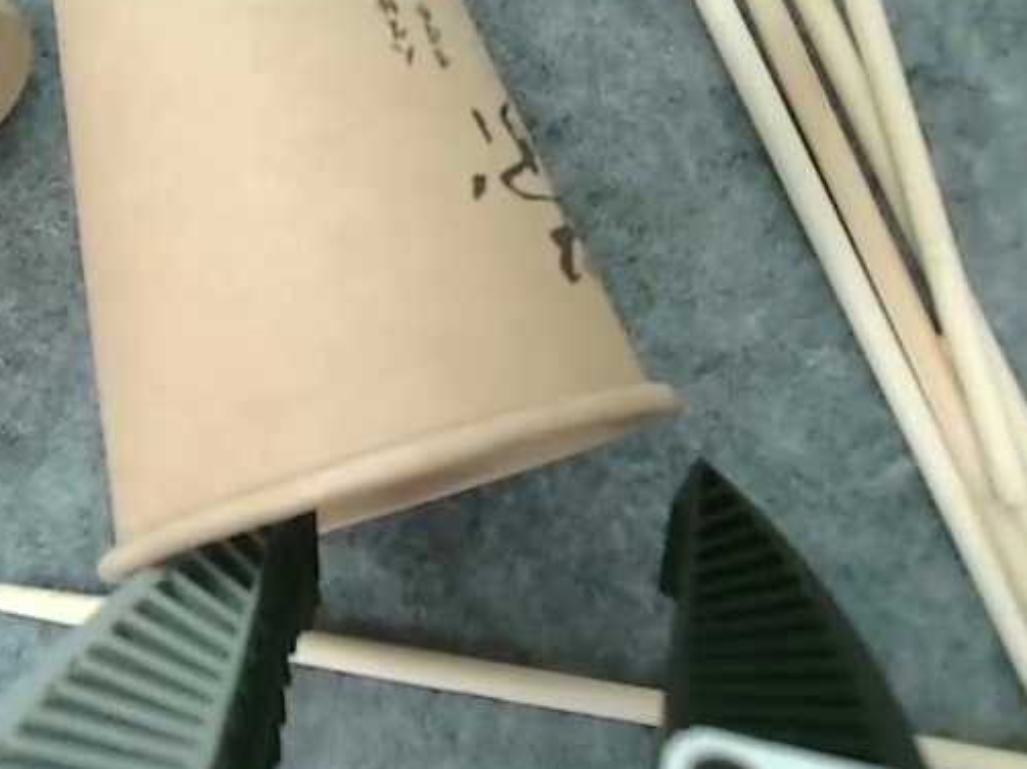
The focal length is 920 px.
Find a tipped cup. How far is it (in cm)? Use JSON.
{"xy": [307, 225], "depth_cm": 9.7}
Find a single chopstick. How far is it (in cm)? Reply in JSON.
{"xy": [469, 682], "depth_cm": 16.0}
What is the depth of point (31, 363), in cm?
16.4
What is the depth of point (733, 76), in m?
0.17
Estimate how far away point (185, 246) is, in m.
0.10
